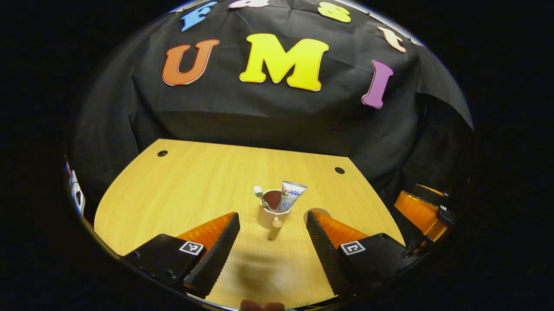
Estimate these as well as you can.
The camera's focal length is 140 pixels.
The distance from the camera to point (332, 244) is 7.7cm.
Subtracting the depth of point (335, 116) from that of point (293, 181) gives -11.8cm.
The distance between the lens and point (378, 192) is 64.2cm.
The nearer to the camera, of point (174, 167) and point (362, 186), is point (174, 167).
